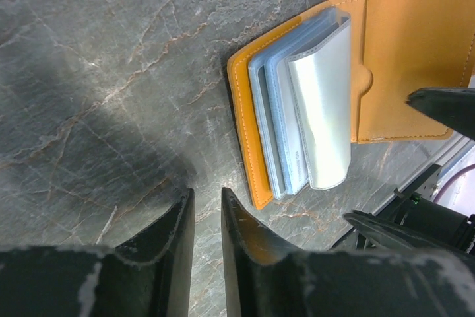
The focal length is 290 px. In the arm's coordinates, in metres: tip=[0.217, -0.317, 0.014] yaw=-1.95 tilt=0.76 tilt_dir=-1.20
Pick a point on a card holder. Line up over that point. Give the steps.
Card holder: pixel (319, 62)
Where the gripper would land: (198, 189)
Offset right in the picture ≈ 0.052 m
Offset up in the picture ≈ 0.065 m
Picture right, in the arm's axes = (cos(yaw), sin(yaw)) = (cos(-1.95), sin(-1.95)) = (-0.370, -0.929)
Picture up, in the arm's axes = (-sin(yaw), cos(yaw)) = (0.929, -0.370)
Move = offset right × picture right + offset up × picture up = 0.052 × (-0.370, -0.929) + 0.065 × (0.929, -0.370) = (0.041, -0.072) m
Target = tip + move = (0.217, -0.317) + (0.041, -0.072) = (0.258, -0.389) m
Length of the move = √(0.041² + (-0.072)²) = 0.083 m
Lined up to begin with (within 0.02 m)? 0.083 ≥ 0.02, so no
